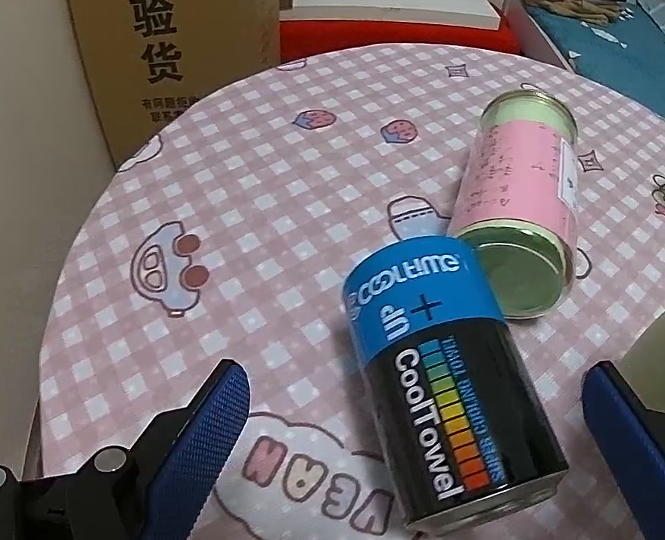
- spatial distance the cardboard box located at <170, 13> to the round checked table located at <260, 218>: 83.1 cm
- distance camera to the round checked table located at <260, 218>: 29.2 cm
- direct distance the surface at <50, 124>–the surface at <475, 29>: 121.1 cm
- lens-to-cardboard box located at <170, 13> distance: 86.3 cm
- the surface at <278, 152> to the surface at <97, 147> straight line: 102.7 cm
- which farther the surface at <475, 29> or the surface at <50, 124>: The surface at <475, 29>
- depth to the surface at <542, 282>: 21.1 cm
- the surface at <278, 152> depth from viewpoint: 33.2 cm
